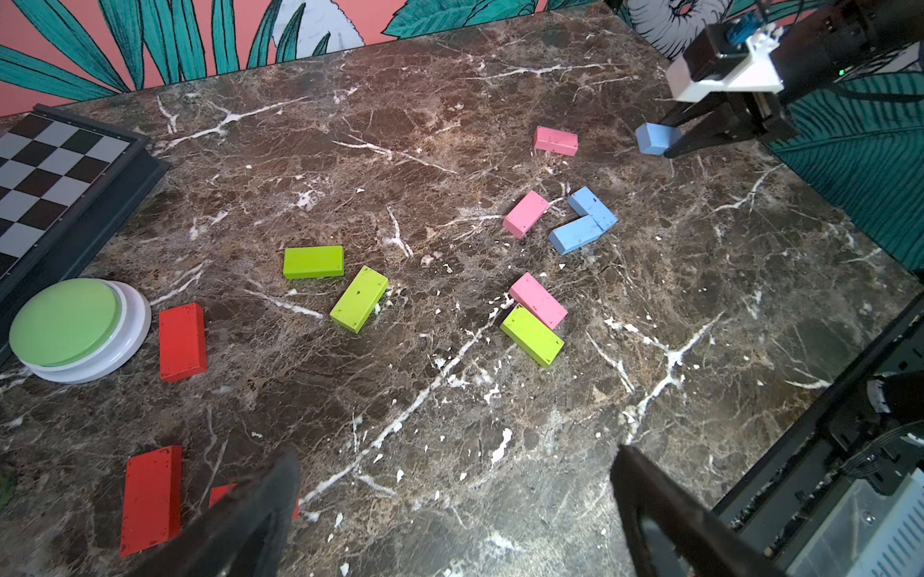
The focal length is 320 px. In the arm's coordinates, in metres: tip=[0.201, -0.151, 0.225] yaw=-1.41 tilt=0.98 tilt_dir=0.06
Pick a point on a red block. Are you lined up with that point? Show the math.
Red block: at (152, 470)
Spot straight below the gripper: (419, 467)
Offset right in the image ≈ -0.204 m
Offset up in the image ≈ -0.002 m
Image right, in the arm's axes = (cos(yaw), sin(yaw)) = (cos(-1.41), sin(-1.41)) = (0.160, -0.987)
Image up, in the arm's axes = (-sin(yaw), cos(yaw)) = (0.987, 0.160)
Move = offset right · image right + offset up · image up = -0.204 · (0.160, -0.987) + (-0.002) · (0.987, 0.160) = (-0.035, 0.201) m
New position = tip + move = (0.201, -0.151) + (-0.035, 0.201) = (0.166, 0.050) m
Length of the move = √((-0.035)² + 0.201²) = 0.204 m
Lined up (within 0.02 m)? 0.204 ≥ 0.02, so no
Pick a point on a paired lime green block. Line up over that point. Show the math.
Paired lime green block: at (354, 307)
Spot straight below the gripper: (419, 467)
Offset right in the image ≈ -0.072 m
Offset up in the image ≈ 0.131 m
Image right, in the arm's axes = (cos(yaw), sin(yaw)) = (cos(-1.41), sin(-1.41)) = (0.160, -0.987)
Image up, in the arm's axes = (-sin(yaw), cos(yaw)) = (0.987, 0.160)
Move = offset right · image right + offset up · image up = -0.072 · (0.160, -0.987) + 0.131 · (0.987, 0.160) = (0.118, 0.092) m
New position = tip + move = (0.201, -0.151) + (0.118, 0.092) = (0.319, -0.059) m
Length of the move = √(0.118² + 0.092²) = 0.150 m
Already lined up (within 0.02 m)? 0.150 ≥ 0.02, so no
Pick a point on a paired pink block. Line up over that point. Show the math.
Paired pink block: at (527, 291)
Spot straight below the gripper: (419, 467)
Offset right in the image ≈ 0.110 m
Offset up in the image ≈ 0.158 m
Image right, in the arm's axes = (cos(yaw), sin(yaw)) = (cos(-1.41), sin(-1.41)) = (0.160, -0.987)
Image up, in the arm's axes = (-sin(yaw), cos(yaw)) = (0.987, 0.160)
Move = offset right · image right + offset up · image up = 0.110 · (0.160, -0.987) + 0.158 · (0.987, 0.160) = (0.174, -0.083) m
New position = tip + move = (0.201, -0.151) + (0.174, -0.083) = (0.375, -0.234) m
Length of the move = √(0.174² + (-0.083)²) = 0.193 m
Already lined up (within 0.02 m)? 0.193 ≥ 0.02, so no
